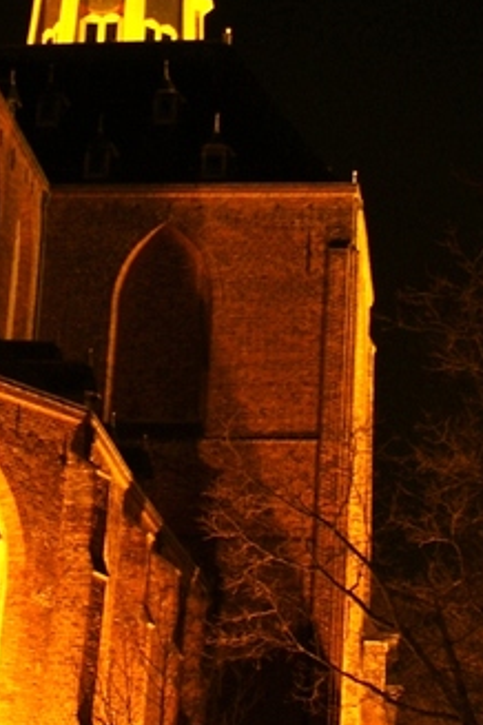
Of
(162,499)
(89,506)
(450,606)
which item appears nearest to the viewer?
(450,606)

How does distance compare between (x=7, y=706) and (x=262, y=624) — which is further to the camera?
(x=262, y=624)

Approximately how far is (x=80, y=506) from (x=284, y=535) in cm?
1003

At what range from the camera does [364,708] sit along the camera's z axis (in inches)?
1580

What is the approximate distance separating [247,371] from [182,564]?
6204mm

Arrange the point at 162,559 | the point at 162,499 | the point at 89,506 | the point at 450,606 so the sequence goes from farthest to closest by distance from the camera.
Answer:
the point at 162,499
the point at 162,559
the point at 89,506
the point at 450,606

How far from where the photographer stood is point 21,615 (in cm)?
2608

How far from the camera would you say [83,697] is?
84.8 feet

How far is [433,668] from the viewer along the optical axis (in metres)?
16.1

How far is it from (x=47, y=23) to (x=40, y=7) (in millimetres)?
894

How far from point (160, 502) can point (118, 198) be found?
291 inches

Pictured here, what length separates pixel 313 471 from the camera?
37.4m

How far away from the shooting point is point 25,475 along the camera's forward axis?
1035 inches

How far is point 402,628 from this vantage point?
16.7m

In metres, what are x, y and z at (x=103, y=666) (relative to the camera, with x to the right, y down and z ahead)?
(-2.20, 4.83, 27.47)

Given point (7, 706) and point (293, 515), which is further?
point (293, 515)

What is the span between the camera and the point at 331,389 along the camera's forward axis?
37760 millimetres

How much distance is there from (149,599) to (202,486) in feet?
24.1

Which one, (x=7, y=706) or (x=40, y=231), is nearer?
(x=7, y=706)

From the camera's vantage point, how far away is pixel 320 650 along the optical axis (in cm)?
3567

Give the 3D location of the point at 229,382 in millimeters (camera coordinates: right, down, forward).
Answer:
(-268, 447, 38448)

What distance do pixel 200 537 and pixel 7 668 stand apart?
37.4ft

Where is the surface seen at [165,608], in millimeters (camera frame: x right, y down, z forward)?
(-1402, 4529, 31727)
